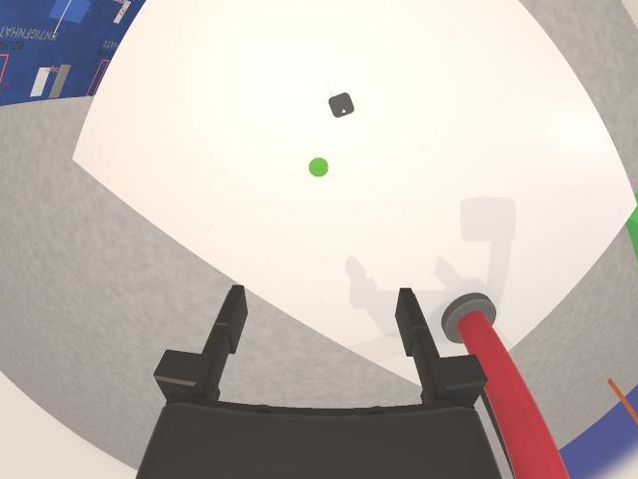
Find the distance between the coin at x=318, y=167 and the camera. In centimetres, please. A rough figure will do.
Roughly 34 cm from the viewpoint.
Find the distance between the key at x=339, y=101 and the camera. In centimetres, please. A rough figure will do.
Roughly 31 cm from the viewpoint.
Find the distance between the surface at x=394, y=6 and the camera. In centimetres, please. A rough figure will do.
Roughly 26 cm from the viewpoint.
